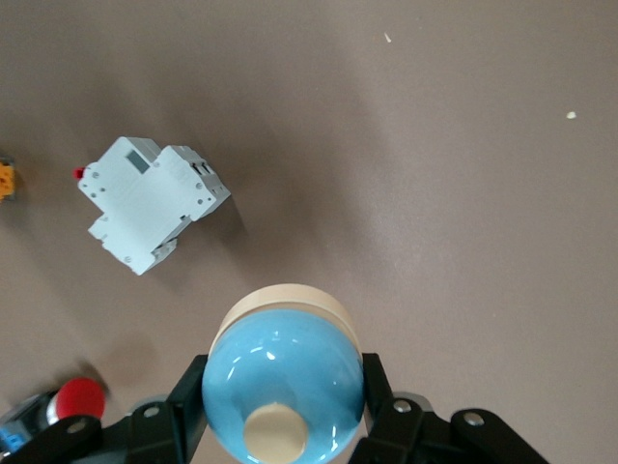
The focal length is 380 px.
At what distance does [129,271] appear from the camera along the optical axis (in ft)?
0.90

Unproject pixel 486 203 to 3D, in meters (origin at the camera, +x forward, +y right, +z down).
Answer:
(0.252, 0.119, -0.020)

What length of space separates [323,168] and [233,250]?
86mm

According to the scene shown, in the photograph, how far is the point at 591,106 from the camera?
0.24 meters

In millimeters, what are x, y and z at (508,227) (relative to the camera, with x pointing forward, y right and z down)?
(255, 135, -4)

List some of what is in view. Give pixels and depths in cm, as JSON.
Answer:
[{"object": "light blue bell", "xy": [284, 372], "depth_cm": 11.7}]

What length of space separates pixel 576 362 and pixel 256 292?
26.1cm

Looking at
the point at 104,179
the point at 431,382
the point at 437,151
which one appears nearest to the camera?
the point at 104,179

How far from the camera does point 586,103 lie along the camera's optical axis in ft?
0.78

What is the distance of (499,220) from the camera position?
254 mm

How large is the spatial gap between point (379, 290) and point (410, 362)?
0.202 feet

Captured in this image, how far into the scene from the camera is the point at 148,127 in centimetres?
25.2

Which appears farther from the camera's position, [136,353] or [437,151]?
[136,353]

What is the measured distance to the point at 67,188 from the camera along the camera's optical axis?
26.3 centimetres

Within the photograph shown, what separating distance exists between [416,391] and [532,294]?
4.37 inches

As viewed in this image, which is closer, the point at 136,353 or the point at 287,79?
the point at 287,79

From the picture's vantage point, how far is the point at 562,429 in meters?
0.28

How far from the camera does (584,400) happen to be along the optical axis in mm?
279
